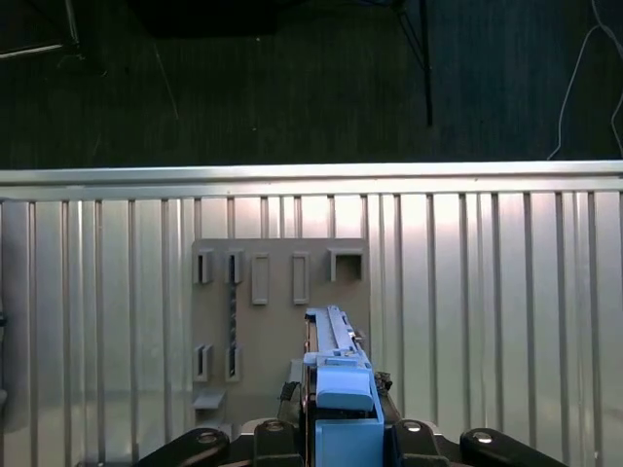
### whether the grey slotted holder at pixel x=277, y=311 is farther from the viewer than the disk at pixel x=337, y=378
yes

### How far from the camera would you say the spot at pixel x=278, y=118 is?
The spot at pixel x=278, y=118 is at a depth of 127.6 cm.

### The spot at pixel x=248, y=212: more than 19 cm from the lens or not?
yes

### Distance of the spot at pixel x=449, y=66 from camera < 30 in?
no

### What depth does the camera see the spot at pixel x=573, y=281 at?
The distance from the camera to the spot at pixel x=573, y=281 is 46.1 cm.

